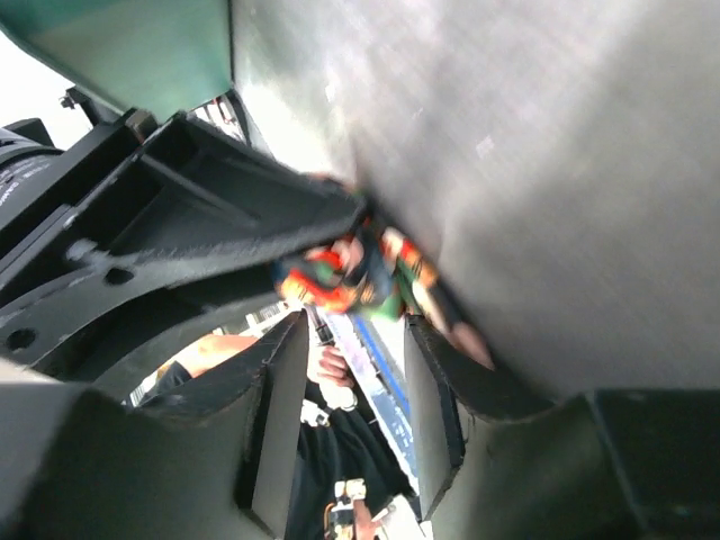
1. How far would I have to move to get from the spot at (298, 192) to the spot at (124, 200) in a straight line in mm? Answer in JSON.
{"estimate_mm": 61}
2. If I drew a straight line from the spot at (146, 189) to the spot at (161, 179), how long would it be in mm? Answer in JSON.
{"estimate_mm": 7}
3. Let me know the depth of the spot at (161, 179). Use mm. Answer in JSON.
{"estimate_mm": 159}
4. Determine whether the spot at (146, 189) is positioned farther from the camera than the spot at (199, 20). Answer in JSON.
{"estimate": false}
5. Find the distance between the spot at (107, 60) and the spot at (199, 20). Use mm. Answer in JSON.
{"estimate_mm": 53}
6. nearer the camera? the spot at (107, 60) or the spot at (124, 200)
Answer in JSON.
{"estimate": "spot at (124, 200)"}
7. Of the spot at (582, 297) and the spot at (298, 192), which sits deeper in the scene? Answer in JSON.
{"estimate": "spot at (298, 192)"}
